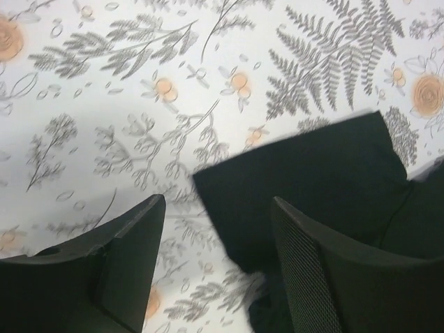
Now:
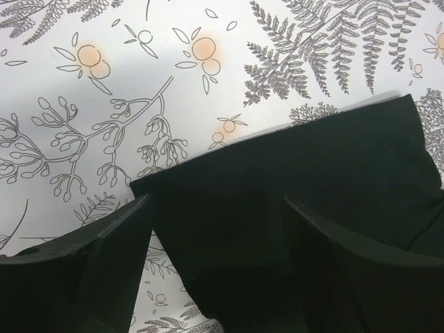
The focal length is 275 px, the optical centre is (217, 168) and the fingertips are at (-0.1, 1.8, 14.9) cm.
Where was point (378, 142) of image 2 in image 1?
[359, 145]
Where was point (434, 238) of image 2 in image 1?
[406, 217]
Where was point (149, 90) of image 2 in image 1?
[203, 109]
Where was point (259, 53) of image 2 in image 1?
[275, 84]
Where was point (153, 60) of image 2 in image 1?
[206, 89]
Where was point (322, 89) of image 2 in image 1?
[319, 108]
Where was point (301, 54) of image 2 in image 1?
[303, 84]
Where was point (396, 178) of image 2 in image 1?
[375, 171]
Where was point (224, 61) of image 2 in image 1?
[252, 89]
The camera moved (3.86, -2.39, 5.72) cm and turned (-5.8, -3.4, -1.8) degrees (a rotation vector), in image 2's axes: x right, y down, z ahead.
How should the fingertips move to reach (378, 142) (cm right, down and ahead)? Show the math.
Same point in image 1: (359, 145)
Lens distortion: small
Without the rotation = (359, 145) rotated by (5.8, 3.4, 1.8) degrees = (384, 120)
Disparity in y = 120 - 142 = -22 px
Pixels from centre = 120 - 168 = -48 px
Depth = (focal length × move down - pixels from centre × move ahead) / disparity = (275 × (-2.39) - (-48) × 5.72) / (-22) = (-657.25 - (-274.56)) / (-22) = -382.69 / (-22) = 17.4 cm
Right of the camera = (x - centre x) × depth / focal length = (378 - 217) × 17.4 / 275 = 10.2 cm
Down from the camera = (y - centre y) × depth / focal length = (142 - 168) × 17.4 / 275 = -1.6 cm
Offset = (right, down, depth) - fingertips = (10.2, -1.6, 17.4) - (-0.1, 1.8, 14.9) = (10.3, -3.4, 2.5) cm
Would the fingertips close on that exact spot? no
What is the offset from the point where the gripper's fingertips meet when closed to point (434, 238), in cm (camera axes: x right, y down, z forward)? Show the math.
Same point in image 1: (406, 217)
Lens distortion: small
Without the rotation = (406, 217) rotated by (5.8, 3.4, 1.8) degrees = (427, 197)
Disparity in y = 197 - 238 = -41 px
Pixels from centre = 197 - 168 = 29 px
Depth = (focal length × move down - pixels from centre × move ahead) / disparity = (275 × (-2.39) - 29 × 5.72) / (-41) = (-657.25 - 165.88) / (-41) = -823.13 / (-41) = 20.1 cm
Right of the camera ≈ 16.1 cm
Down from the camera ≈ 5.2 cm
Offset = (right, down, depth) - fingertips = (16.1, 5.2, 20.1) - (-0.1, 1.8, 14.9) = (16.2, 3.4, 5.2) cm
Would the fingertips close on that exact spot? no
